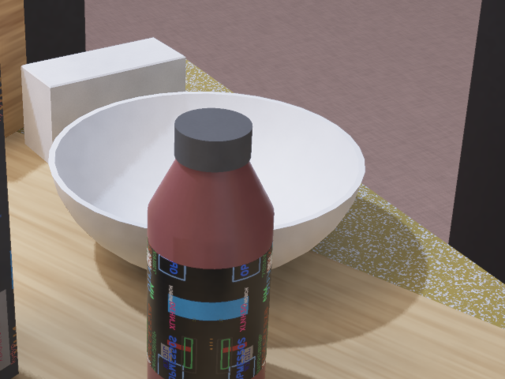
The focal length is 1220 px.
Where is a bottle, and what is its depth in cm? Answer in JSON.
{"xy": [209, 255], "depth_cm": 46.4}
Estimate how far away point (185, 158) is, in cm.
46.0
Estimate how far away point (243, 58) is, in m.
2.536
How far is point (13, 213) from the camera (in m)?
0.643
